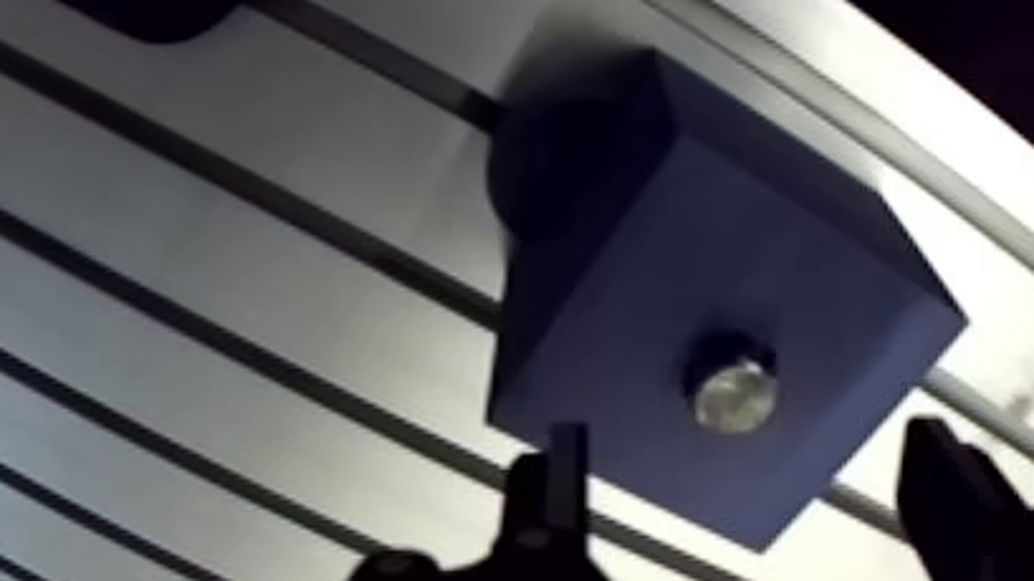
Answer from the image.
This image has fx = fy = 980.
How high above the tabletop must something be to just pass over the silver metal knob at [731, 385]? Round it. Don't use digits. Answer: Three inches
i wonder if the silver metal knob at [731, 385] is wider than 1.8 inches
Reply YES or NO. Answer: NO
